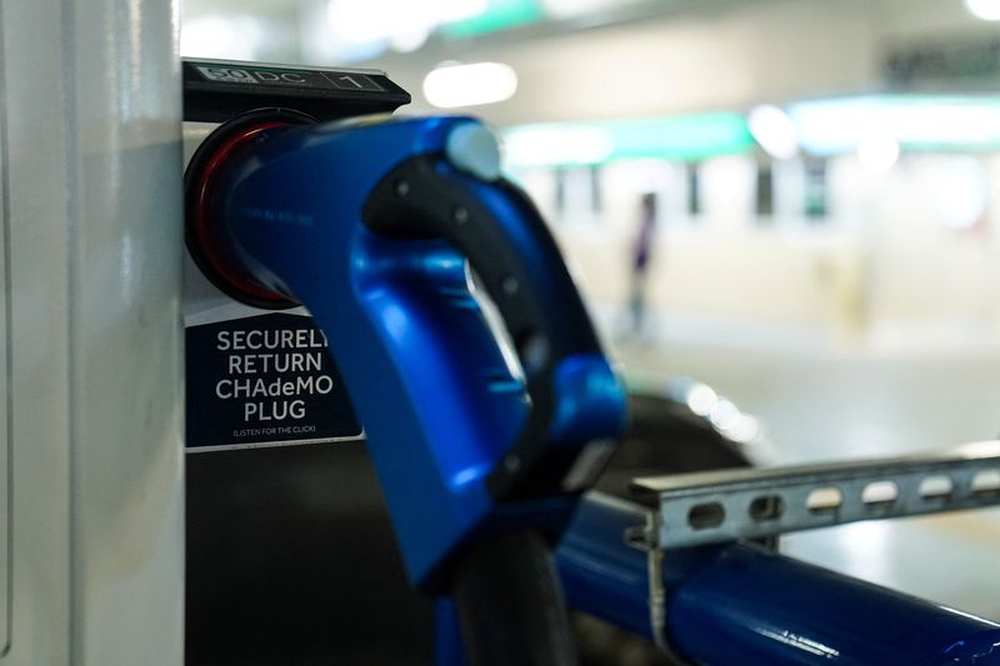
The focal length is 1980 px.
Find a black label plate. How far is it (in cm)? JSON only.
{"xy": [264, 385], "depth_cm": 89.3}
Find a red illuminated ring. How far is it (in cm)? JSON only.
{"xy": [208, 191], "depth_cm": 87.9}
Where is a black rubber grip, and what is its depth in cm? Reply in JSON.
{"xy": [510, 288], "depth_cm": 82.7}
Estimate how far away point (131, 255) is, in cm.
87.2
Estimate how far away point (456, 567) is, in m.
0.84
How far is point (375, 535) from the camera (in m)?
0.91
